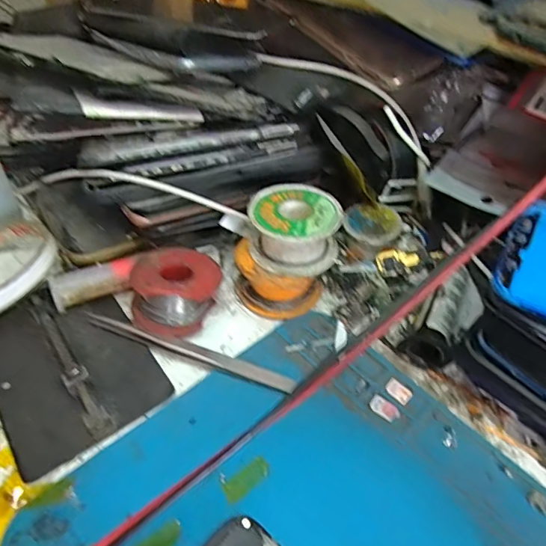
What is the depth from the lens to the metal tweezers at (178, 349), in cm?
26.5
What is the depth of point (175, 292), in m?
0.262
